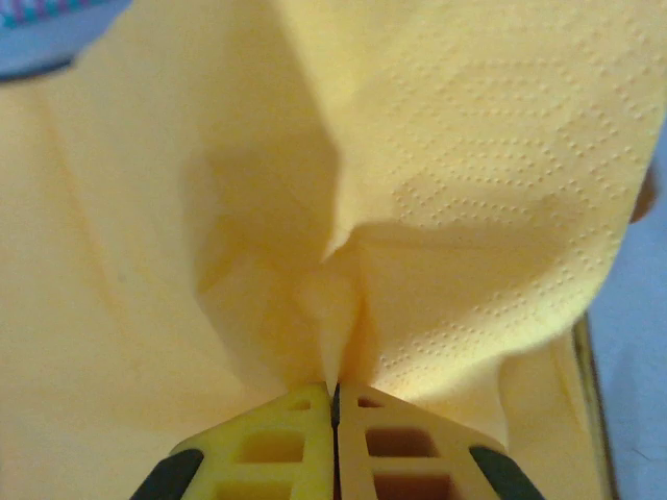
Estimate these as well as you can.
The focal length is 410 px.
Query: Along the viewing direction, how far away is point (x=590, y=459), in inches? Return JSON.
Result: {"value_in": 5.3}
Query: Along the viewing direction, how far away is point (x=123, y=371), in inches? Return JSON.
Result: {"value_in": 6.4}
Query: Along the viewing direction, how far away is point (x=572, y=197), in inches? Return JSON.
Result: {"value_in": 3.7}
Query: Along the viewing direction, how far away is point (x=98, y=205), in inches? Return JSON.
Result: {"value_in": 6.3}
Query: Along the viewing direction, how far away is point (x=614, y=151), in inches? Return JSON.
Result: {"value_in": 3.5}
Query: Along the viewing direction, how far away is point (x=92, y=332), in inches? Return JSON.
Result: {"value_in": 6.6}
